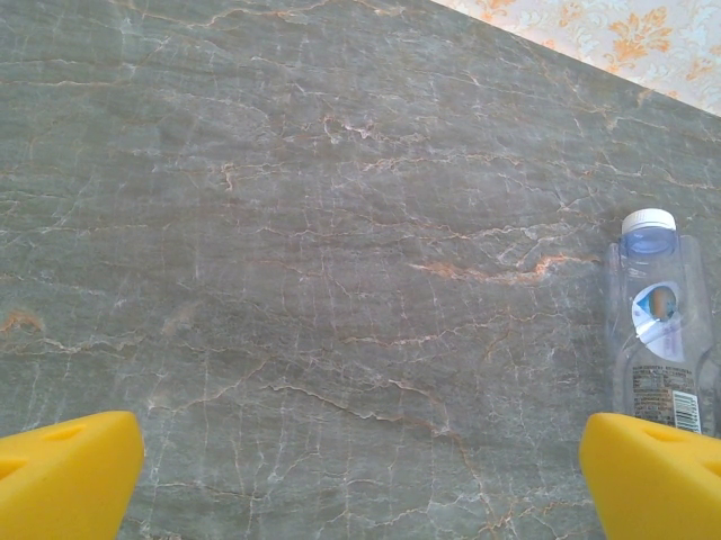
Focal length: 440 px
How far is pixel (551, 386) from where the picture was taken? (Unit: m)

around 0.268 m

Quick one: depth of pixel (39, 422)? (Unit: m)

around 0.202 m

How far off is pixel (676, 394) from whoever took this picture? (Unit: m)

around 0.222 m

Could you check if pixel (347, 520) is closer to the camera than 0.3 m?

yes

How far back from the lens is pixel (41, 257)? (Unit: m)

around 0.238 m

